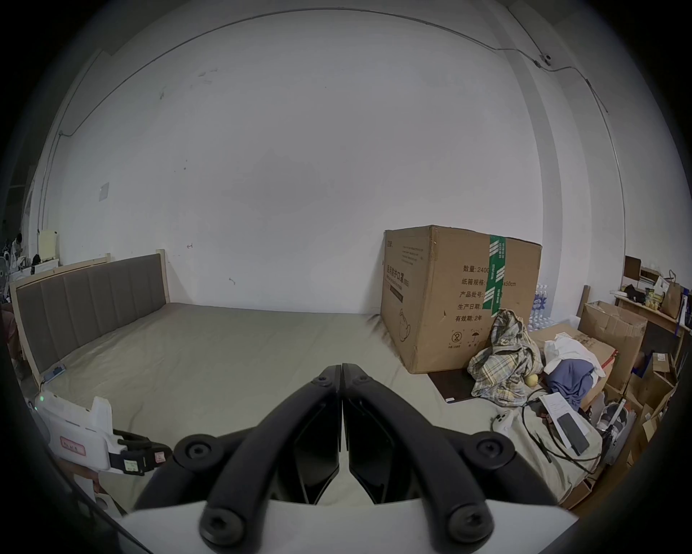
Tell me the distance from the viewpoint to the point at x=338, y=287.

1.197 m

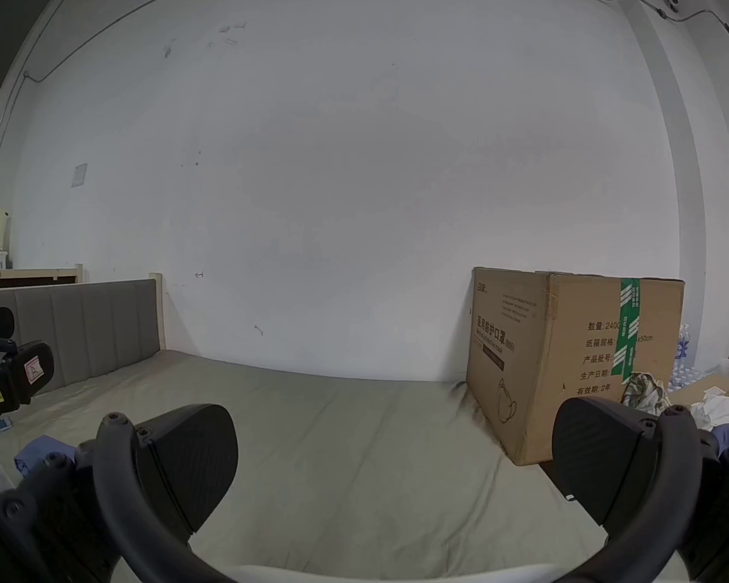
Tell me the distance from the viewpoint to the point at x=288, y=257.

1.195 m

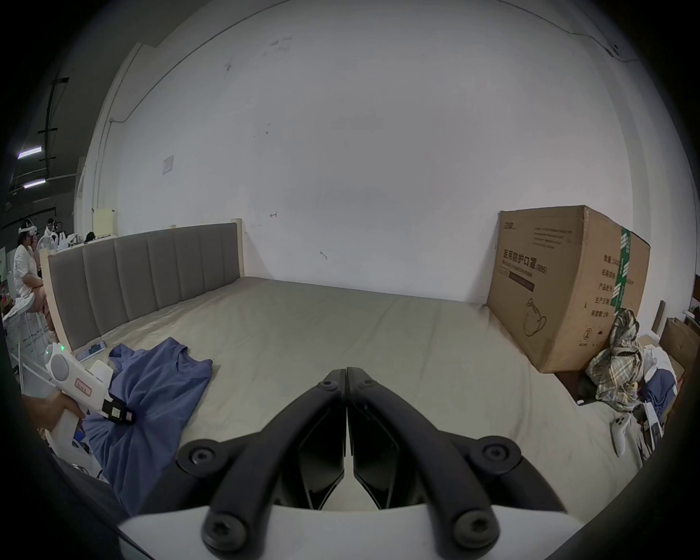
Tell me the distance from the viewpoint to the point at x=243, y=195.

1.174 m

